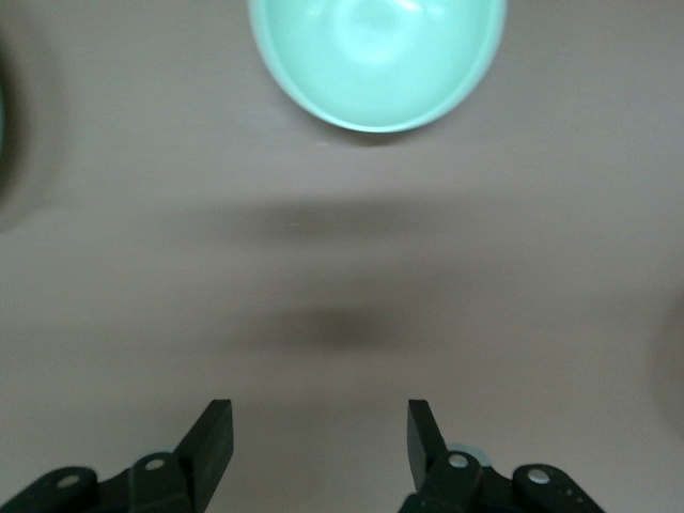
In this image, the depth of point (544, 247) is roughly 31.6 cm.
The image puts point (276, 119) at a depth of 28.9 cm.
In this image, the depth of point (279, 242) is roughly 31.0 cm.
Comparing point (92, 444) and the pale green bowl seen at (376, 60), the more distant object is point (92, 444).
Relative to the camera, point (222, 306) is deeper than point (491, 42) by 8.4 cm.
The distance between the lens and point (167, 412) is 34.1 cm.
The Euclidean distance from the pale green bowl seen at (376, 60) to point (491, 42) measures 7.3 cm.
